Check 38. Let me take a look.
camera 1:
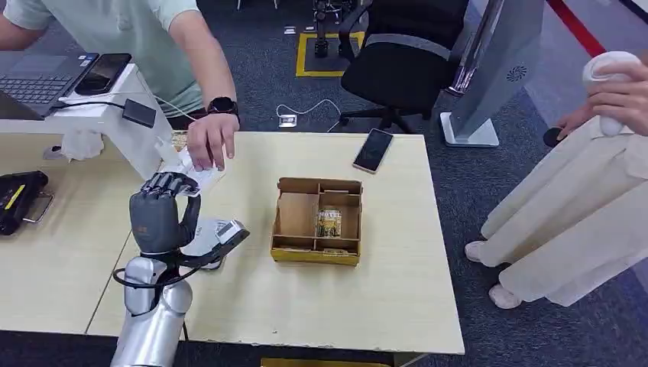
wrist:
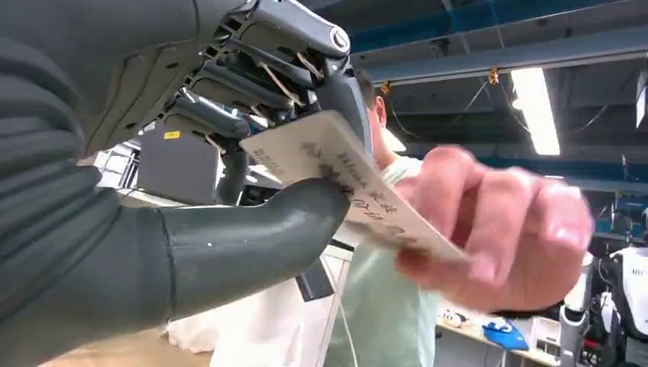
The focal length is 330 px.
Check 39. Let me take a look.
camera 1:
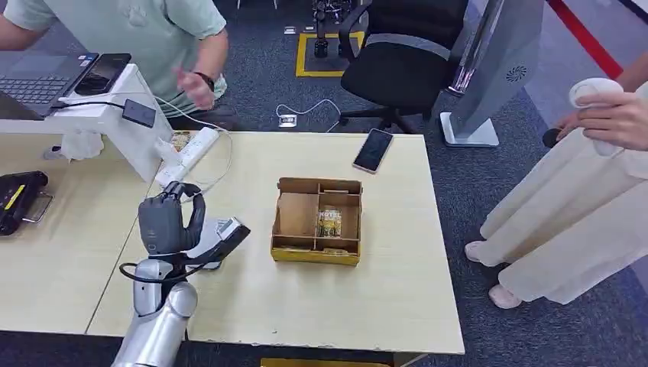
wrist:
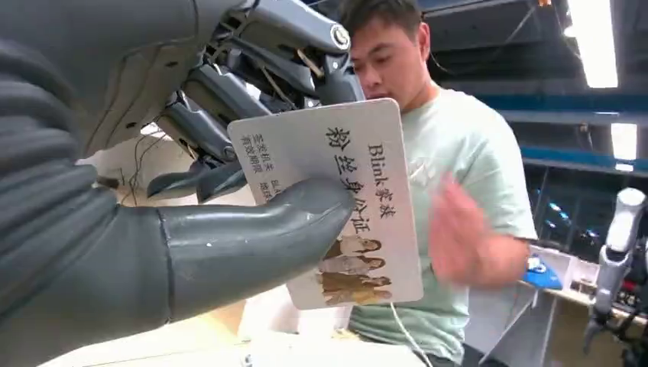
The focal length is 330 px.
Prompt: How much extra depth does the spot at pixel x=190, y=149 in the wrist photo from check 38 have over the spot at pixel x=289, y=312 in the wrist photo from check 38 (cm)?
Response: 11.7

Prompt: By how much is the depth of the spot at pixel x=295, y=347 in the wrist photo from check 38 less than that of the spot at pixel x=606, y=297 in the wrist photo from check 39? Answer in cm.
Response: 100.2

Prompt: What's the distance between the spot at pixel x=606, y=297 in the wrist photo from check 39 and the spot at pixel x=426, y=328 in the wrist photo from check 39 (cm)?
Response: 133.5

